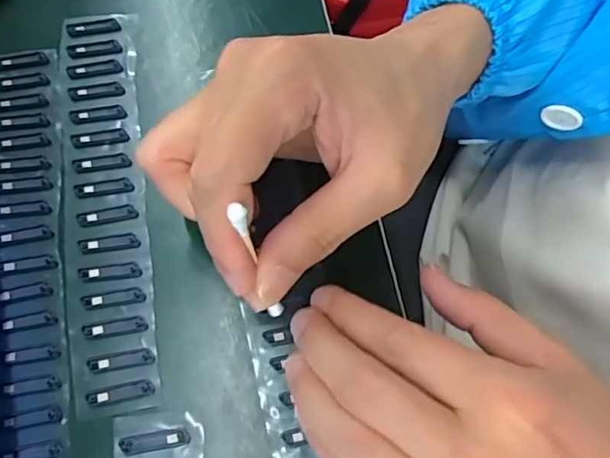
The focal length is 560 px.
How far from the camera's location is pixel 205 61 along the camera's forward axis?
29.0 centimetres

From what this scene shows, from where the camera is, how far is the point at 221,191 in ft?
0.576

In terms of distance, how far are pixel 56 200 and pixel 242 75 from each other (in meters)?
0.129

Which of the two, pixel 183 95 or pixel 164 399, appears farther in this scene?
pixel 183 95

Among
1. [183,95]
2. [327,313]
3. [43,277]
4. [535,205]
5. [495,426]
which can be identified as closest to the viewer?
[495,426]

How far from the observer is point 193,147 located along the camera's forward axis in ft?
0.678

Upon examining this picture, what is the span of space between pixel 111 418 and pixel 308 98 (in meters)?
0.152

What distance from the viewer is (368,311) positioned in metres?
0.208

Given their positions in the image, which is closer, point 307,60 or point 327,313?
point 307,60

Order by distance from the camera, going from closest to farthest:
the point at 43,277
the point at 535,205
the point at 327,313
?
the point at 327,313 < the point at 43,277 < the point at 535,205

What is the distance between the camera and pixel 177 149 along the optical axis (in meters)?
0.205

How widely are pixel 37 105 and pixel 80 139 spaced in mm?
31

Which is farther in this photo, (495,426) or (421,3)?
(421,3)

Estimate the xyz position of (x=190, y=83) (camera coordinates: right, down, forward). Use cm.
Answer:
(-5.8, -7.4, 28.5)

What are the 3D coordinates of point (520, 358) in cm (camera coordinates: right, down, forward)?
(8.2, 4.9, 21.2)

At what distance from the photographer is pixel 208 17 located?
0.299 metres

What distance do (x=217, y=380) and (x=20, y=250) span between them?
0.108m

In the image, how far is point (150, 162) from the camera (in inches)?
8.00

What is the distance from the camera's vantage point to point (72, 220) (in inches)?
10.16

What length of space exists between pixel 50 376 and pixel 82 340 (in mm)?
19

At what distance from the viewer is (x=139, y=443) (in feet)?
0.741

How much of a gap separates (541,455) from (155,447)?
0.477 ft

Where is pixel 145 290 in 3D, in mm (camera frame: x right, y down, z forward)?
(-70, 27, 248)
